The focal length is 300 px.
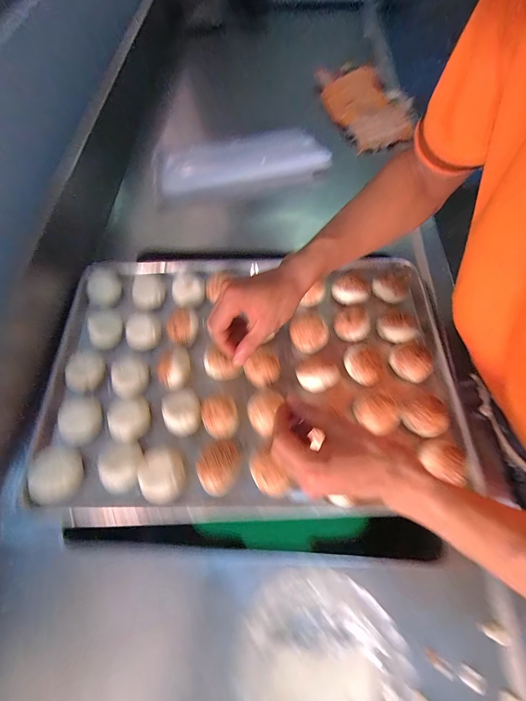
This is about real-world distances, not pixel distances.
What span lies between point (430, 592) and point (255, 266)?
20.76 inches

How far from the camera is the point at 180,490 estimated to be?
15.41 inches

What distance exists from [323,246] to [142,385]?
0.325 meters

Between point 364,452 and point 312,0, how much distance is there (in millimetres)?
1906

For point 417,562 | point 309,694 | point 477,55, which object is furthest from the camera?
point 417,562

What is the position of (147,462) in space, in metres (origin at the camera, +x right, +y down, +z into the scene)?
(-0.153, 0.149, 0.400)

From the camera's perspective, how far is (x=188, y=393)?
44.6cm

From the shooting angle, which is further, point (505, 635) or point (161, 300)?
point (161, 300)

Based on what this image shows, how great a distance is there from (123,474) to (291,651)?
0.916 ft

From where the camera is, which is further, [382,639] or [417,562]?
[417,562]

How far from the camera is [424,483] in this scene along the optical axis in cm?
25.6

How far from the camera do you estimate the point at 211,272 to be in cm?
54.1

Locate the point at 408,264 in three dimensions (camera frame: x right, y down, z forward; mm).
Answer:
(264, -156, 546)

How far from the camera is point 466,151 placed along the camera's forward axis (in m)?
0.309

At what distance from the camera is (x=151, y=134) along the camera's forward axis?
85.6 cm

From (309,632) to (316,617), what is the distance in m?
0.016

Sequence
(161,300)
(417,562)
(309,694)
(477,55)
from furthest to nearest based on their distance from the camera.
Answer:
1. (161,300)
2. (417,562)
3. (309,694)
4. (477,55)

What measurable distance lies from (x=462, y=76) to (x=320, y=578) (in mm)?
532

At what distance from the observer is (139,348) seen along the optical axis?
1.596 feet

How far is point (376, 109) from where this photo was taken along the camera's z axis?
80.4 cm

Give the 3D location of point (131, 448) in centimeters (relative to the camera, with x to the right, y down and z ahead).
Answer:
(-18.1, 13.4, 41.4)

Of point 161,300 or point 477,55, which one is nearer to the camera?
point 477,55

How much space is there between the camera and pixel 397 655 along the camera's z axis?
1.080 ft
